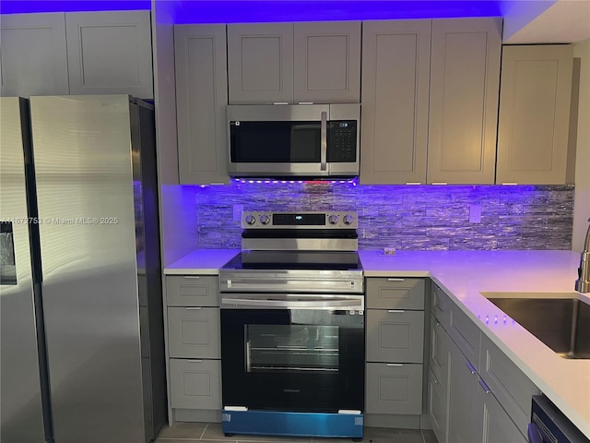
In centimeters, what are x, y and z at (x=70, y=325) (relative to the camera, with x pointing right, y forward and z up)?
(-114, 213, -53)

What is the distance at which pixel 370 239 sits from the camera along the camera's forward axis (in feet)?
9.42

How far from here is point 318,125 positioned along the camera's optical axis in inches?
96.3

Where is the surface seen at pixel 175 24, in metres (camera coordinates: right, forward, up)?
(-0.72, 2.54, 1.19)

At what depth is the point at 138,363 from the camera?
2.17m

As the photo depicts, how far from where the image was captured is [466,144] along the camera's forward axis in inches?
97.5

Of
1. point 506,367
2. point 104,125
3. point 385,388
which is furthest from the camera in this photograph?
point 385,388

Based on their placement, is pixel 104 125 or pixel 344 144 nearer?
pixel 104 125

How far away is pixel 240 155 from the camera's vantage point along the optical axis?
2500mm

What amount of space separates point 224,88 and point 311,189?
2.80 ft

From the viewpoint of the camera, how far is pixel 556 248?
2.76 metres

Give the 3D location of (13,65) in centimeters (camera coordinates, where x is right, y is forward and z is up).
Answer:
(-155, 232, 86)

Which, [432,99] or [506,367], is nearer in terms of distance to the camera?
[506,367]

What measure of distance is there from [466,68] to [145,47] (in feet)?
5.93

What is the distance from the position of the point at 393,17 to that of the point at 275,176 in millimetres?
1262

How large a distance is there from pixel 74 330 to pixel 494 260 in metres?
2.34

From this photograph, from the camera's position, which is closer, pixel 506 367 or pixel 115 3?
pixel 506 367

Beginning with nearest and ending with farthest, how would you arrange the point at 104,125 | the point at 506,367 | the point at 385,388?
1. the point at 506,367
2. the point at 104,125
3. the point at 385,388

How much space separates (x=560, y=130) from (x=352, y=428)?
2.06 m

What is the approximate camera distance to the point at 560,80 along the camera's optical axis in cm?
240

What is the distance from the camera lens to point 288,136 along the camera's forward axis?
247 centimetres

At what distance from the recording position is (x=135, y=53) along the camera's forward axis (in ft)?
7.53

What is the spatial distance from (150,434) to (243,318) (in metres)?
0.79
